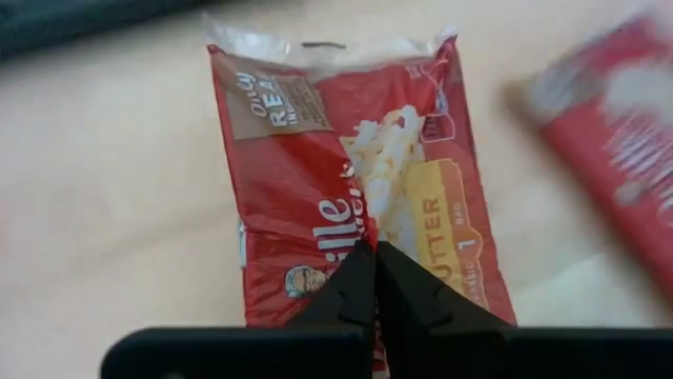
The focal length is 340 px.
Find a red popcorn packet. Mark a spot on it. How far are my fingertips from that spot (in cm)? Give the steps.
Where the fingertips would meet: pixel (370, 252), depth ≈ 11.0 cm
Red popcorn packet: pixel (349, 143), depth ≈ 11.8 cm
Ahead = object depth - fingertip depth = 11.8 - 11.0 = 0.8 cm
Right of the fingertips ≈ -0.7 cm
Down from the fingertips ≈ -3.6 cm
Distance = √(ahead² + right² + down²) = √(0.8² + (-0.7)² + (-3.6)²) = 3.8 cm
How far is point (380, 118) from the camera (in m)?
0.121
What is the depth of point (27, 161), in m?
0.174
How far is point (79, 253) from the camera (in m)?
0.161
